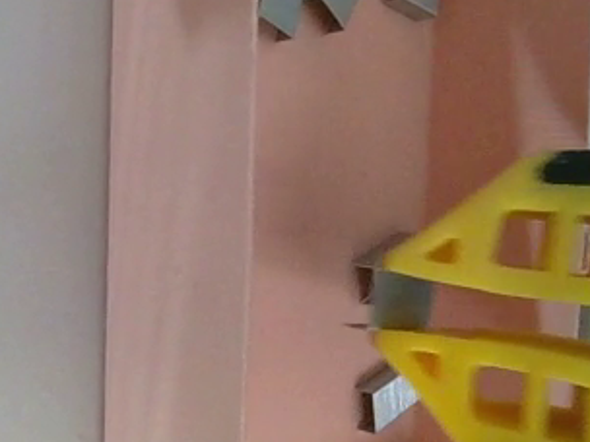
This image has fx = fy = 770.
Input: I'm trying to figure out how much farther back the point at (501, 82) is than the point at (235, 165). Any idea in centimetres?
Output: around 10.9 cm
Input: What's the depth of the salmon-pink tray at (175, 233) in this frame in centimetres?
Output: around 12.6 cm
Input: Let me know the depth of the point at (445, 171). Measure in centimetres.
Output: around 23.1 cm
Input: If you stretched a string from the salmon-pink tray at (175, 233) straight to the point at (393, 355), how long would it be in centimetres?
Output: around 5.4 cm
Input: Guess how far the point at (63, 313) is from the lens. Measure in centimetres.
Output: around 13.9 cm
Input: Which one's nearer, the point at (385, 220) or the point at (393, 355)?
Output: the point at (393, 355)
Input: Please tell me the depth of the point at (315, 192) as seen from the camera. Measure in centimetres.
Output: around 19.5 cm
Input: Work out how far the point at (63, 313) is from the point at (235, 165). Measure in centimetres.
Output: around 5.0 cm
